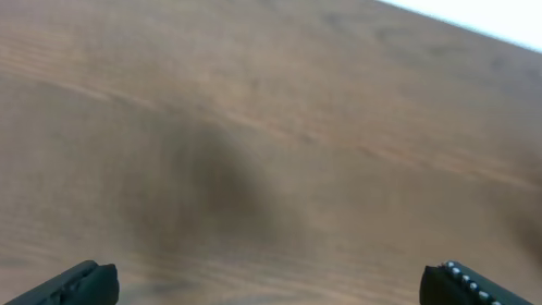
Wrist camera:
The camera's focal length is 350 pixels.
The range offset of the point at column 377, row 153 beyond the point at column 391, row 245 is 2.4 in.
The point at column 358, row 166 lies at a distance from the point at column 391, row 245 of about 4.0 in.
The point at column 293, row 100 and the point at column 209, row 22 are 6.4 in apart.
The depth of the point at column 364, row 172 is 17.3 in.
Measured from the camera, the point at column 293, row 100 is 18.3 in away.
